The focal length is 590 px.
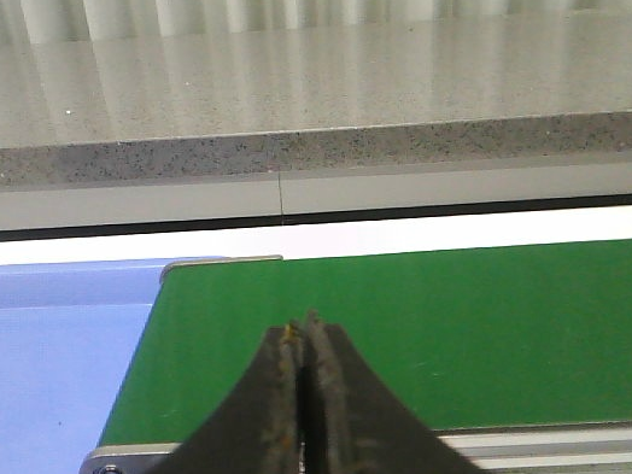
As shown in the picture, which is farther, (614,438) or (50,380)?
(50,380)

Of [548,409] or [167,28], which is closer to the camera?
[548,409]

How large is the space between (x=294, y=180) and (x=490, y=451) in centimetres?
36.2

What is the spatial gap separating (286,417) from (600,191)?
57.7 cm

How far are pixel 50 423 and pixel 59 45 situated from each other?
83.0 cm

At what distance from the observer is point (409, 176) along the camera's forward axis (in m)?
0.57

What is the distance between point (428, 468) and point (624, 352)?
0.846 feet

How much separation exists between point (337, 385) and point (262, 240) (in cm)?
46.6

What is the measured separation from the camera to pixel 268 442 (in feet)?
0.25

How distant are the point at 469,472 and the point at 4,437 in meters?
0.36

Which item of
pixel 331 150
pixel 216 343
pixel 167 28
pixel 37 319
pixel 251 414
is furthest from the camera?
pixel 167 28

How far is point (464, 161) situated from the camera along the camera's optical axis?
1.832ft

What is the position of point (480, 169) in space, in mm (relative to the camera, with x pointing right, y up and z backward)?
(157, 64, -568)

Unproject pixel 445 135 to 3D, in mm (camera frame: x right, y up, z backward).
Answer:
(118, 93, -543)

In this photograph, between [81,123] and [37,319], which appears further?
[81,123]

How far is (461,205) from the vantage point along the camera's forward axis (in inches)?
23.21

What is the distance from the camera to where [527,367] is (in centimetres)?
28.3

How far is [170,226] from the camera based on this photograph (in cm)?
59.2

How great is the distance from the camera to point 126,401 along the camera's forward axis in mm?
279

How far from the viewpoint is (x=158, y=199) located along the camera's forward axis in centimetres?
57.6

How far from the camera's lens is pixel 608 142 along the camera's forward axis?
559 mm

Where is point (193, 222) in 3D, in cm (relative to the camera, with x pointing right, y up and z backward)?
(-12.3, 1.5, -59.1)

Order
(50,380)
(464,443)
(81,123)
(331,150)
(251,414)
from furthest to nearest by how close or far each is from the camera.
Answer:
(81,123), (331,150), (50,380), (464,443), (251,414)
